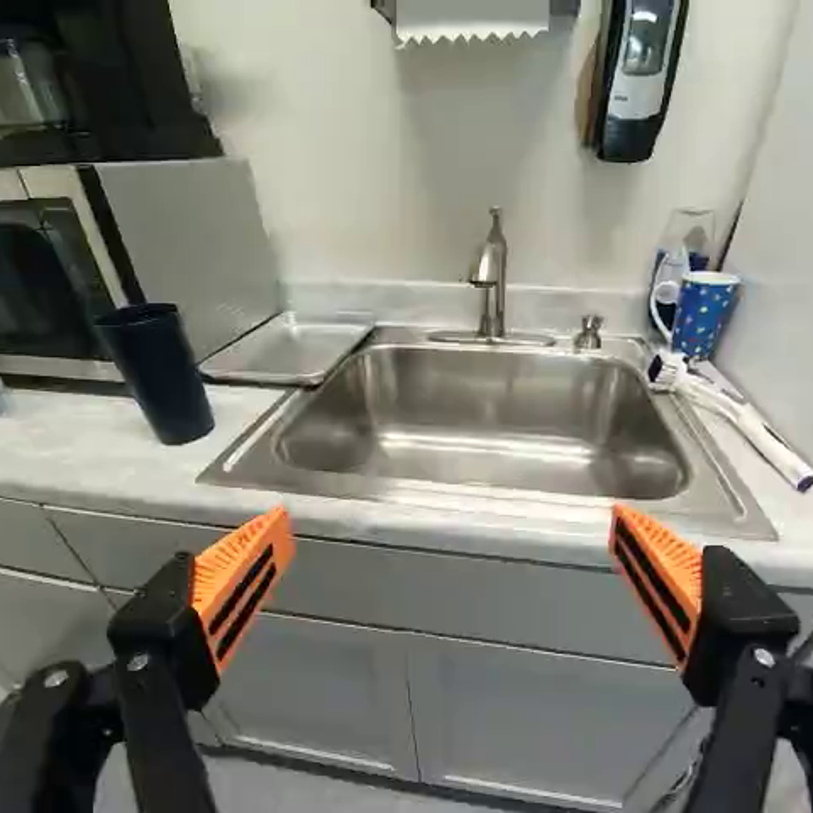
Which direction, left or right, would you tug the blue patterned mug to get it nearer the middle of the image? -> Left.
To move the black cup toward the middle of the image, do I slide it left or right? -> Right.
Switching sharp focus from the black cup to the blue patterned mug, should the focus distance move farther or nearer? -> Farther.
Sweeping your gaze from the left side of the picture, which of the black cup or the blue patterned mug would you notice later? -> The blue patterned mug.
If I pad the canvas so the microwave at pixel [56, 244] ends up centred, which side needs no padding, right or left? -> Right.
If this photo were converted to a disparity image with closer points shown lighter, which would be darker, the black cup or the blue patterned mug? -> The blue patterned mug.
